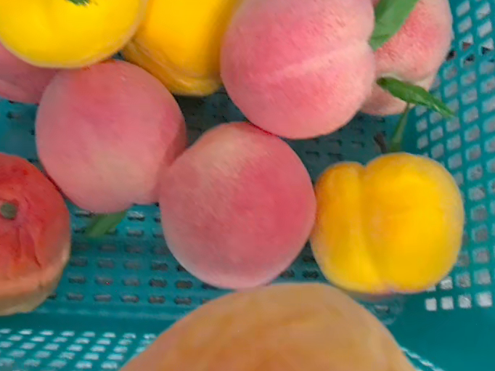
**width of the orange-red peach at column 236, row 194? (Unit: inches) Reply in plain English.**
In reality, the orange-red peach at column 236, row 194 is 2.9 inches wide.

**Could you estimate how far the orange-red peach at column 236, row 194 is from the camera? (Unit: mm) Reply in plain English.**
The orange-red peach at column 236, row 194 has a depth from the camera of 219 millimetres.

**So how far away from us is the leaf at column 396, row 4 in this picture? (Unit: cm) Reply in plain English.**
The camera sees the leaf at column 396, row 4 at a depth of 23.8 centimetres.

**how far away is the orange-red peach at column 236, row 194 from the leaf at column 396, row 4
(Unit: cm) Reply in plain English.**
The straight-line distance between the leaf at column 396, row 4 and the orange-red peach at column 236, row 194 is 11.8 centimetres.

